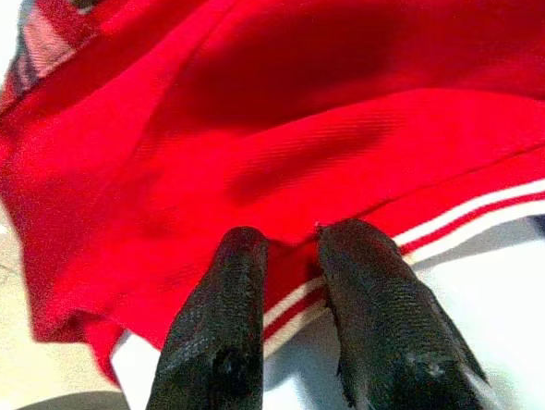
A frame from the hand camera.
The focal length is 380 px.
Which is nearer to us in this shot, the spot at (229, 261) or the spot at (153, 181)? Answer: spot at (229, 261)
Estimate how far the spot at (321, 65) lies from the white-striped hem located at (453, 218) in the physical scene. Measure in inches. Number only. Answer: 2
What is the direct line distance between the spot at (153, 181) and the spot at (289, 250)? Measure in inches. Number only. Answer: 2
